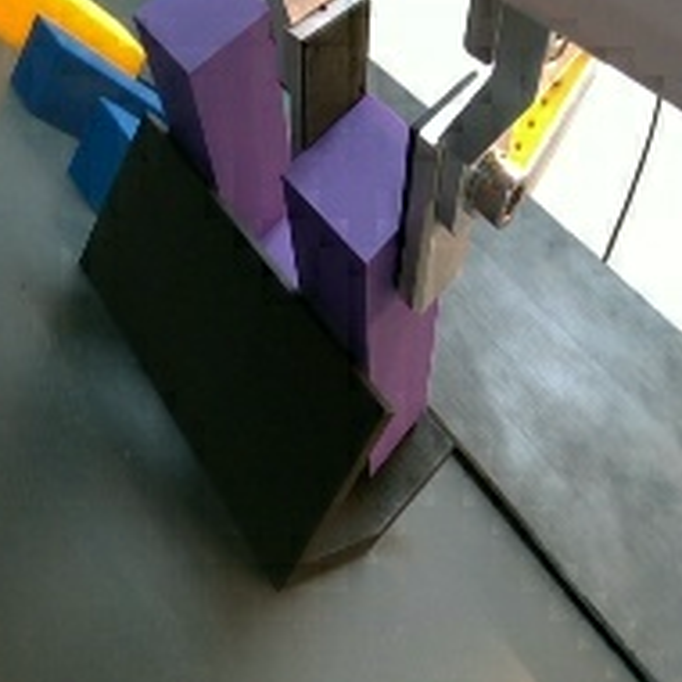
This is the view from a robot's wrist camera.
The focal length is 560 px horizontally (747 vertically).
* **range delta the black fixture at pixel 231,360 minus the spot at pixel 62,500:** 43 mm.
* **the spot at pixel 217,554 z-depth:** 145 mm.
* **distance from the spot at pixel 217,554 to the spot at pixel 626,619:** 274 mm.
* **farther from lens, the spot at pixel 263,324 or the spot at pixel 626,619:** The spot at pixel 626,619.
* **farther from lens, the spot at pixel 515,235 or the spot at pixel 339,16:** The spot at pixel 515,235.
